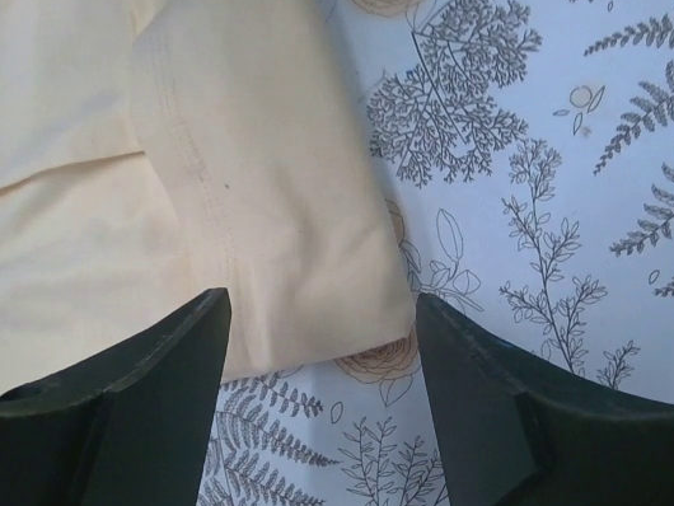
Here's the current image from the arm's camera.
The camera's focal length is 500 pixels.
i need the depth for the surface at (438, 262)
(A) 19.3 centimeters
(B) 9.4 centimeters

(A)

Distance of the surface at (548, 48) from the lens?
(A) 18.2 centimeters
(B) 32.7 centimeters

(A)

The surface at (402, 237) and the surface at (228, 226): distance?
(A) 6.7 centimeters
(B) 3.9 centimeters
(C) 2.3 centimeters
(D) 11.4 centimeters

(A)

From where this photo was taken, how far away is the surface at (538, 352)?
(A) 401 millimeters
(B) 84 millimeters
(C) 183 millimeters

(C)

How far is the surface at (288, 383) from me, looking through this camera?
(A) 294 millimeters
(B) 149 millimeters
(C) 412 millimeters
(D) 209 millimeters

(D)

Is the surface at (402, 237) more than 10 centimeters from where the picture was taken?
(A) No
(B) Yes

(B)

